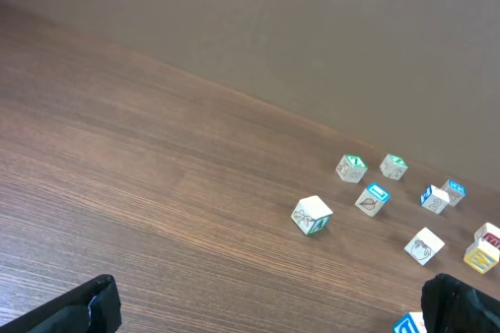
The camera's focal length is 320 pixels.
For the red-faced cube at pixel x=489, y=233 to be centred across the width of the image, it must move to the left.
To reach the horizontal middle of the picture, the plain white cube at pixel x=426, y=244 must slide left.
